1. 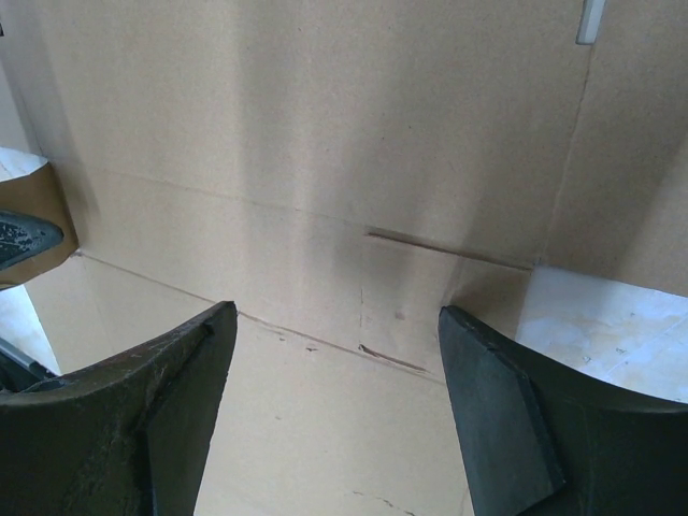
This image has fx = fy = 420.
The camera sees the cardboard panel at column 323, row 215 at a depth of one hundred sixty millimetres.
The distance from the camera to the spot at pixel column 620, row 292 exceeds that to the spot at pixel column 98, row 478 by fifty-four millimetres.
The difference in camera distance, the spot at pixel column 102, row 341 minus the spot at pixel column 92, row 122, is one hundred one millimetres.
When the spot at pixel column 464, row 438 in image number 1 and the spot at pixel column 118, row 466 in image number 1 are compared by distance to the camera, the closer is the spot at pixel column 118, row 466 in image number 1.
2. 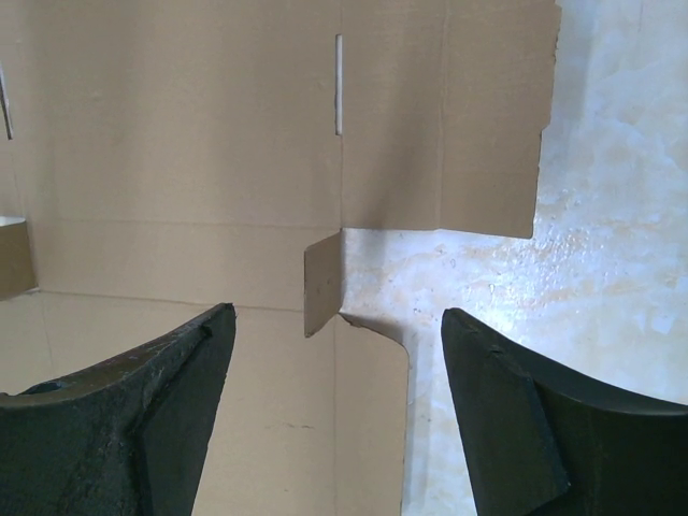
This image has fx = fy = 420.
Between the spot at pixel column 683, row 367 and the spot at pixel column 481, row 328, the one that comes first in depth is the spot at pixel column 481, row 328.
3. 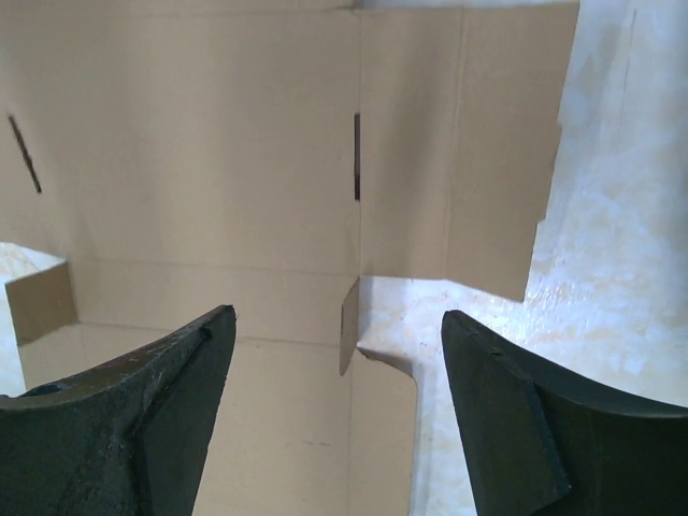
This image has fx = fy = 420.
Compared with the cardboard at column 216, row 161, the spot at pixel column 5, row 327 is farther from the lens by eighty-two millimetres.
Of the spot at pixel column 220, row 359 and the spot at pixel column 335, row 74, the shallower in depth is the spot at pixel column 220, row 359.
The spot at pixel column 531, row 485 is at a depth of seventy-nine millimetres.
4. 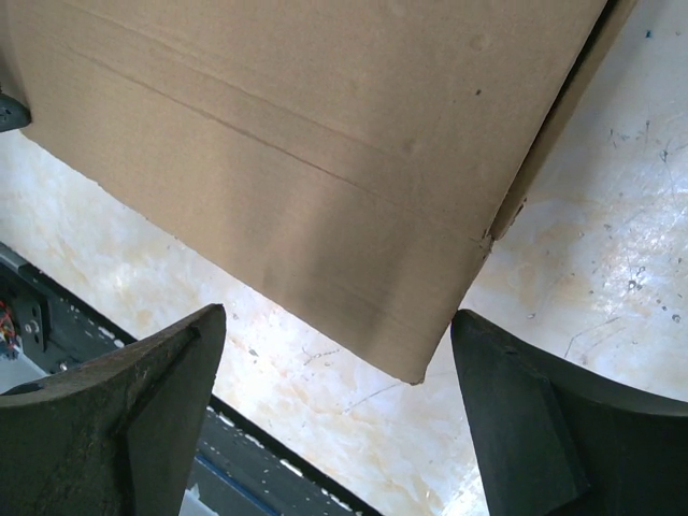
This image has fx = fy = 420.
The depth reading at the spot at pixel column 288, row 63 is one hundred thirty millimetres.
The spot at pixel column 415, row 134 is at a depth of one hundred sixteen millimetres.
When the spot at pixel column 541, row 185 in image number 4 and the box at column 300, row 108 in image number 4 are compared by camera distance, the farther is the spot at pixel column 541, row 185 in image number 4.
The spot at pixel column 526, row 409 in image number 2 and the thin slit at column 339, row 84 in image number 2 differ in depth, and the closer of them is the spot at pixel column 526, row 409 in image number 2.
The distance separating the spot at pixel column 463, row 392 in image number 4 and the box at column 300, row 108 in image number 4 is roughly one hundred four millimetres.
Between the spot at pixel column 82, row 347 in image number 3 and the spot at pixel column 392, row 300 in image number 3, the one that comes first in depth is the spot at pixel column 392, row 300 in image number 3.
